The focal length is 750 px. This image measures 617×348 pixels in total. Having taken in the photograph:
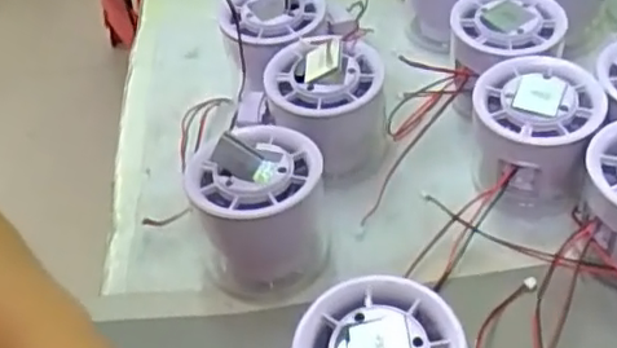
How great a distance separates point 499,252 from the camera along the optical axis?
33.8 cm

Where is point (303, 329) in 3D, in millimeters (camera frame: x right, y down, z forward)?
(-2, 53, 265)

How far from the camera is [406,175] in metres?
0.39

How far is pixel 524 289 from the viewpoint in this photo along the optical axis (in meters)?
0.33

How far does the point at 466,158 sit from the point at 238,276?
0.14 meters

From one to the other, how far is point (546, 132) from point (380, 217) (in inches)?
3.59

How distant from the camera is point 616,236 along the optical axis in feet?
0.99

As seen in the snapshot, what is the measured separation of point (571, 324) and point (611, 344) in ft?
0.07

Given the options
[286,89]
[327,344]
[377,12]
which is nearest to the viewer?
[327,344]

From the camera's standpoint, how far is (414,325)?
0.854 ft

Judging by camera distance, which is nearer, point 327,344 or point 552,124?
point 327,344

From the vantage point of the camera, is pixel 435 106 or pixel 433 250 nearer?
pixel 433 250

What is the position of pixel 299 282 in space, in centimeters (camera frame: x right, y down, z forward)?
(-0.4, 4.8, 34.3)

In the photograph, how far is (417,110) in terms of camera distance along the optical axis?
0.39 meters

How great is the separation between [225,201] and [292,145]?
0.133ft

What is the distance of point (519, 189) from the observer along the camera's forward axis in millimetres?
346

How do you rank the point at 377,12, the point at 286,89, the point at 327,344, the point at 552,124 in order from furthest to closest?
the point at 377,12 > the point at 286,89 > the point at 552,124 > the point at 327,344

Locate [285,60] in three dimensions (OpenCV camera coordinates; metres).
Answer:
(-0.011, -0.056, 0.371)

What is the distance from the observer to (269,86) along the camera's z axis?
14.34 inches

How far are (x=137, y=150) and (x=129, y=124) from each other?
0.080ft

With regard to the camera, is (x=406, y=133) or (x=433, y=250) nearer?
(x=433, y=250)

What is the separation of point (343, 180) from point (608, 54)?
0.14 m

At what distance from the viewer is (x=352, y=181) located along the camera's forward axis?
1.256 ft
